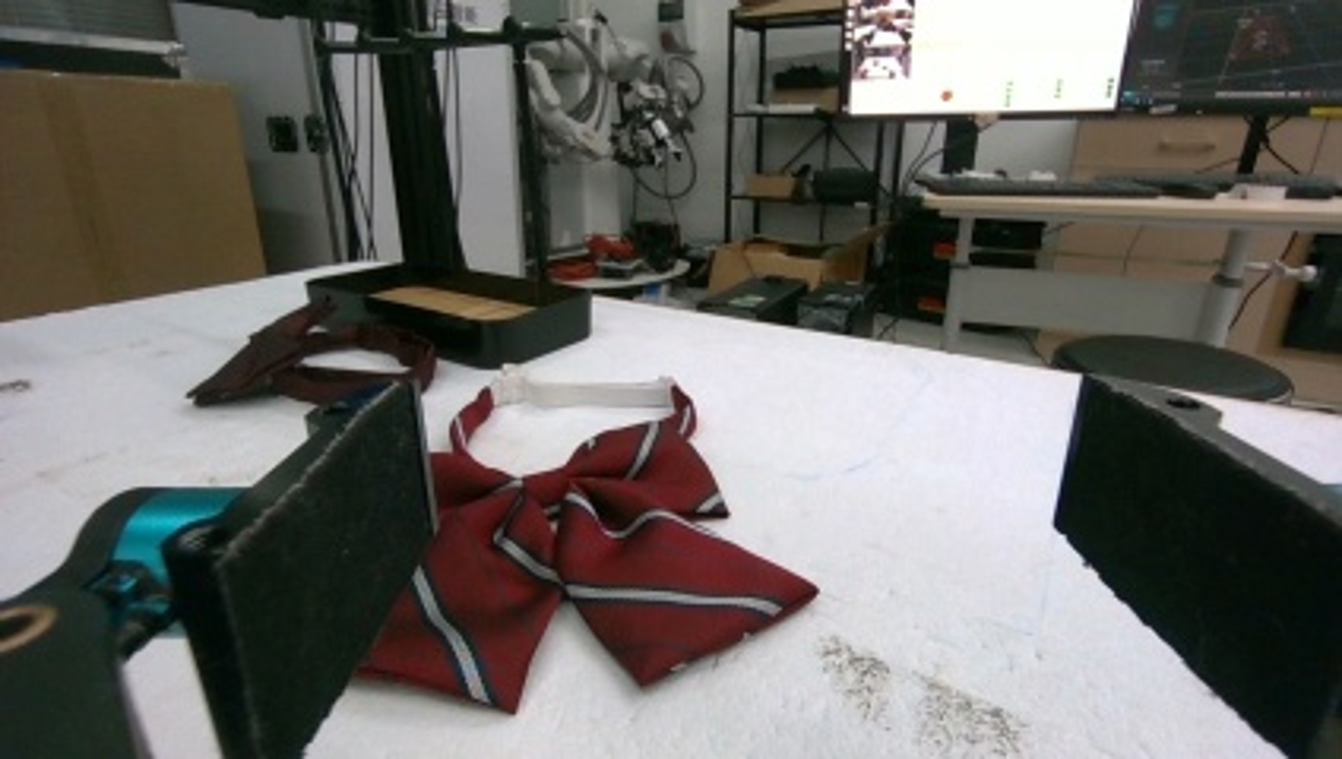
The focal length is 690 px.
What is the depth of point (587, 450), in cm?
26.4
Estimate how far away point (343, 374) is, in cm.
35.7
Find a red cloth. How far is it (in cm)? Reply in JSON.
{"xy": [580, 532], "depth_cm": 22.0}
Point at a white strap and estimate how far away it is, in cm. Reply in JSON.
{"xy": [514, 387], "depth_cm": 35.2}
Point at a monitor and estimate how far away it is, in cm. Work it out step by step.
Position in the image: (947, 58)
Opposite edges: (846, 58), (1122, 58)
Size in pixels = 1122 - 846 = 276 px
Actual size ≈ 57.7 cm
Depth = focal length * actual size / size in pixels = 690 * 57.7 / 276 = 144.2 cm
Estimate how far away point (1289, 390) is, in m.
0.991
